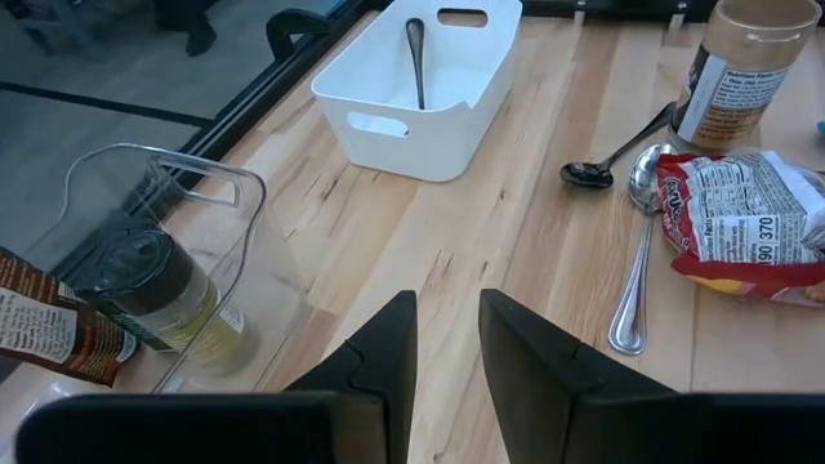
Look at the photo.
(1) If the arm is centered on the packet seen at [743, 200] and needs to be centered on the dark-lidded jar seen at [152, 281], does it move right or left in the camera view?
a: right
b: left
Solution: b
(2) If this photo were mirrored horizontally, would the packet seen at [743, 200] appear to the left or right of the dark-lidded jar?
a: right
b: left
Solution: b
